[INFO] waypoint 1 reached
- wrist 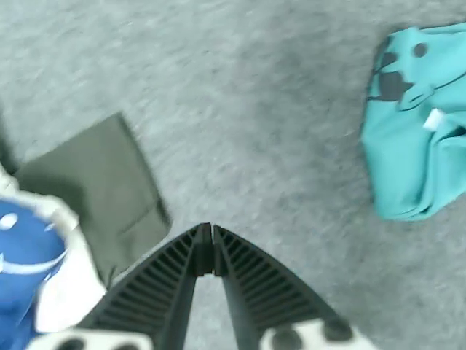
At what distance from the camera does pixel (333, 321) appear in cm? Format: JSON {"estimate_cm": 7.8}
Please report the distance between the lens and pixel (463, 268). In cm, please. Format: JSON {"estimate_cm": 26.5}
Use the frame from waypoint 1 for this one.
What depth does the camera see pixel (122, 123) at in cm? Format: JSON {"estimate_cm": 25.3}
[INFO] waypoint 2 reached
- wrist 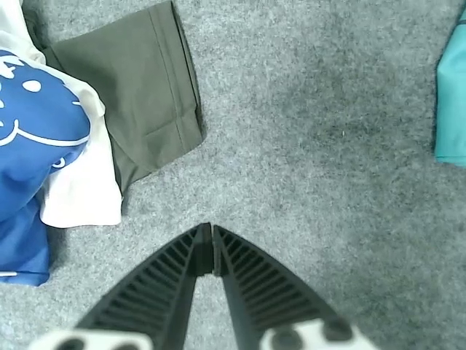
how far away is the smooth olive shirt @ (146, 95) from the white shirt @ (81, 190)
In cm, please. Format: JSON {"estimate_cm": 7.8}
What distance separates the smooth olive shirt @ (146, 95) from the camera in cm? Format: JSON {"estimate_cm": 22.4}
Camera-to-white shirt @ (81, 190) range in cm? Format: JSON {"estimate_cm": 22.6}
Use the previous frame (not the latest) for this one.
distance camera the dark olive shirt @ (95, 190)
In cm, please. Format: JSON {"estimate_cm": 25.8}
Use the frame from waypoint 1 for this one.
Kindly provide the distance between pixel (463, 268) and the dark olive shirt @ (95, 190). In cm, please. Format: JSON {"estimate_cm": 29.8}
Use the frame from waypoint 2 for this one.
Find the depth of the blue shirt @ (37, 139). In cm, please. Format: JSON {"estimate_cm": 18.6}
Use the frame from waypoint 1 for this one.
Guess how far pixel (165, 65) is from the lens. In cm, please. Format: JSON {"estimate_cm": 24.8}
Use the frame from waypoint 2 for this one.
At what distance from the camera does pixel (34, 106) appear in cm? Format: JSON {"estimate_cm": 18.4}
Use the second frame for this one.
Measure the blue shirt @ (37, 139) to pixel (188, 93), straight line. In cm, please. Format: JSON {"estimate_cm": 9.5}
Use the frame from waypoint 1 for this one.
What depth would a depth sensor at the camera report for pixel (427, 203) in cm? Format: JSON {"estimate_cm": 23.7}
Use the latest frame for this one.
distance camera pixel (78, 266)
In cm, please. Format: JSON {"estimate_cm": 24.7}
